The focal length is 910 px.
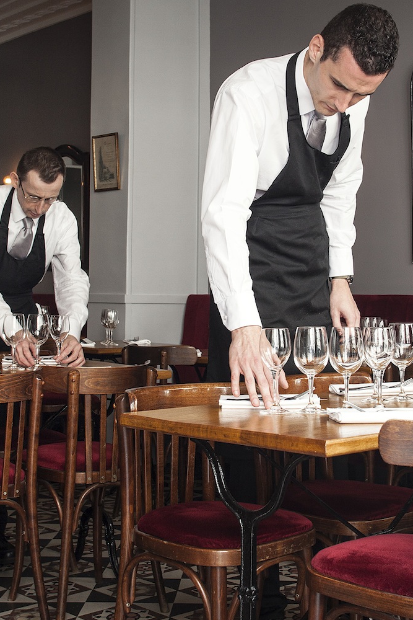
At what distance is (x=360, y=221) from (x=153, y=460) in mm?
1952

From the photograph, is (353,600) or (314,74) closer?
(353,600)

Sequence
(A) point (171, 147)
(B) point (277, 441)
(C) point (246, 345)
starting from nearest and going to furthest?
(B) point (277, 441)
(C) point (246, 345)
(A) point (171, 147)

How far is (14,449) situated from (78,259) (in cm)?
104

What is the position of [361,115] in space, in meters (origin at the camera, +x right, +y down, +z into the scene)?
(0.47, -0.59, 2.73)

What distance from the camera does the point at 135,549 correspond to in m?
2.26

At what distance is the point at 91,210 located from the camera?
663 centimetres

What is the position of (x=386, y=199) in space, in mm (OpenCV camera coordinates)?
(1086, -666, 5423)

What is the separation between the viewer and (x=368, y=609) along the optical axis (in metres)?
1.76

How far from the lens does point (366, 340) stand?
2097 mm

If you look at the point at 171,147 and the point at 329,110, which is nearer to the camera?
the point at 329,110

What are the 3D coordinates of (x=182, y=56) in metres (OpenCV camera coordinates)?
(-0.17, -1.83, 6.54)

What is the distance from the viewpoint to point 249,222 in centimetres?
254

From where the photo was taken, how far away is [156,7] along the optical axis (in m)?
6.40

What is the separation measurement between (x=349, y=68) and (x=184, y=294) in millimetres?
4400

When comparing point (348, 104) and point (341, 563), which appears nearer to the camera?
point (341, 563)

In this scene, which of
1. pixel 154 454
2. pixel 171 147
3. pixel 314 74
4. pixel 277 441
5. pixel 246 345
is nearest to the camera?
pixel 277 441

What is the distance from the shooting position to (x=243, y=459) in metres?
2.39

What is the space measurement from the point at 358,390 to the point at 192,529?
1.88 feet

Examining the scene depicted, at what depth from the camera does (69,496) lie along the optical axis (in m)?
3.04

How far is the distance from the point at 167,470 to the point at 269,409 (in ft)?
7.69

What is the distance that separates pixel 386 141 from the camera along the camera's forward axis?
5404 millimetres

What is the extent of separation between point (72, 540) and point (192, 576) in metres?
1.18
